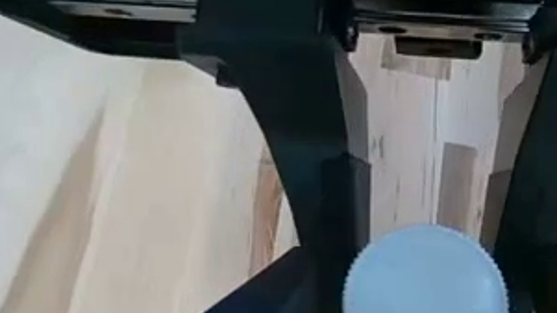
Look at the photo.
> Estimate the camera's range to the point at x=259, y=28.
It's about 10.4 cm away.
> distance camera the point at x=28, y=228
32.6 cm.
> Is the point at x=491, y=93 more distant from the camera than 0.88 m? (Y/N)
N
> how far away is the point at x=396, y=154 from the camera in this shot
34.1 cm.
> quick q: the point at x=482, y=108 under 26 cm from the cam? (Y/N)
N
